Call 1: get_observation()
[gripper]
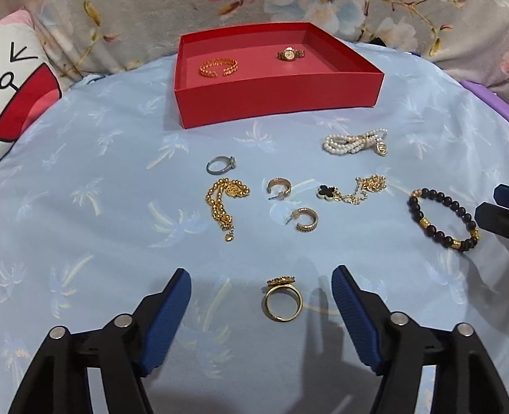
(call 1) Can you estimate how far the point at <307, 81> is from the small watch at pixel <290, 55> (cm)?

About 16.6 cm.

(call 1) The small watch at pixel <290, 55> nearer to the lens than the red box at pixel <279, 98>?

No.

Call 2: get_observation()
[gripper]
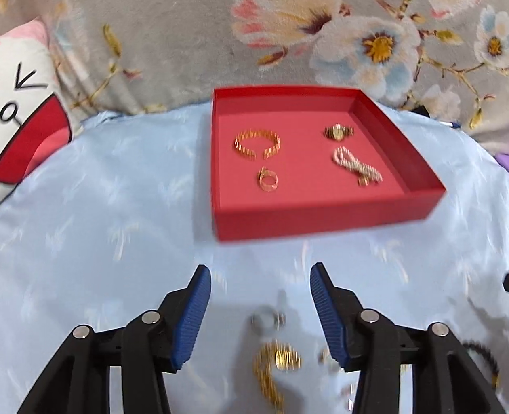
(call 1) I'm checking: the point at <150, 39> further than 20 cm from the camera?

Yes.

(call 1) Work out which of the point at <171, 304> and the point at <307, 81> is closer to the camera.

The point at <171, 304>.

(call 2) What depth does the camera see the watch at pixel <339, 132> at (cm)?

About 33.0 cm.

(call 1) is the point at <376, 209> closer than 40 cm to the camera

Yes.

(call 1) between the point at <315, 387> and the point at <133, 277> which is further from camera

The point at <133, 277>.

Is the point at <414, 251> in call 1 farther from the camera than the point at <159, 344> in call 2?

Yes.

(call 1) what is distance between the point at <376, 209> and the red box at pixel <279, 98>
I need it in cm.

About 15.4 cm.

